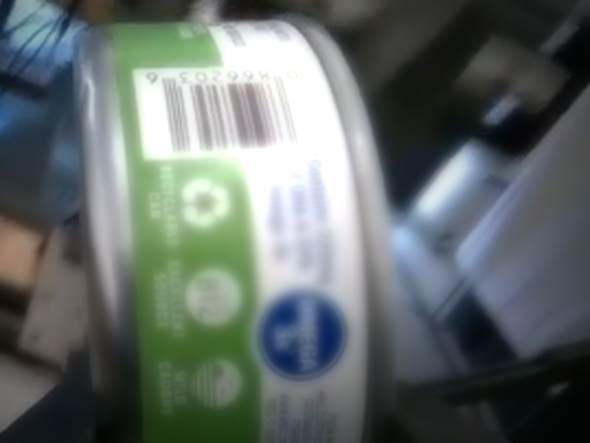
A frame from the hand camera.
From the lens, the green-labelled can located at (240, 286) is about 78 mm away.
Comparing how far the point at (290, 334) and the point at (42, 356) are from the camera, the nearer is the point at (290, 334).
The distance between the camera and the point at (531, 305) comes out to 2923 mm.
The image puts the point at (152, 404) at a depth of 76 mm.
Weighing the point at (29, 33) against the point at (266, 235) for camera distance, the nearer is the point at (266, 235).
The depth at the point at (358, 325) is 82 mm.
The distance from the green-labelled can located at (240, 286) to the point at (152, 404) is 16 mm.
